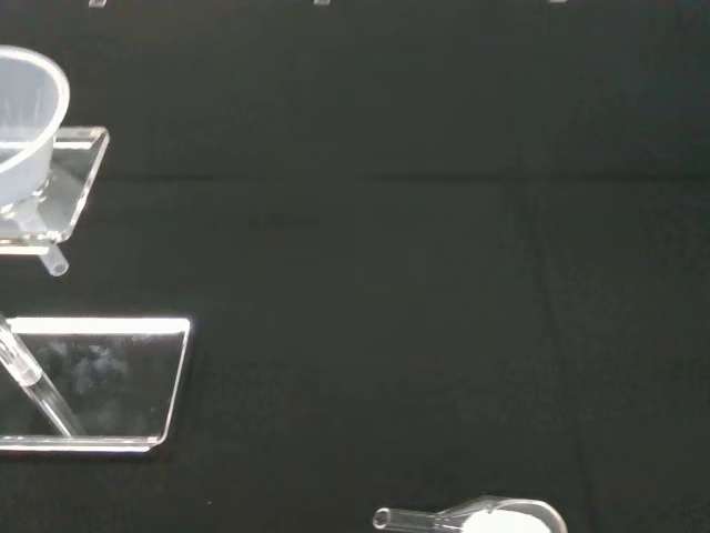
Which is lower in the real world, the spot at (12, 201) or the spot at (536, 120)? the spot at (536, 120)
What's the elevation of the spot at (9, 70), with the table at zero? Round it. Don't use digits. twenty-two centimetres
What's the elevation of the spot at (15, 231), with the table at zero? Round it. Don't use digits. eighteen centimetres
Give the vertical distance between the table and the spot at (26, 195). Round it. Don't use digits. nineteen centimetres
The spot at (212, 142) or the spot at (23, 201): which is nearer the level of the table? the spot at (212, 142)
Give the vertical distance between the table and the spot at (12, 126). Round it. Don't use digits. twenty centimetres
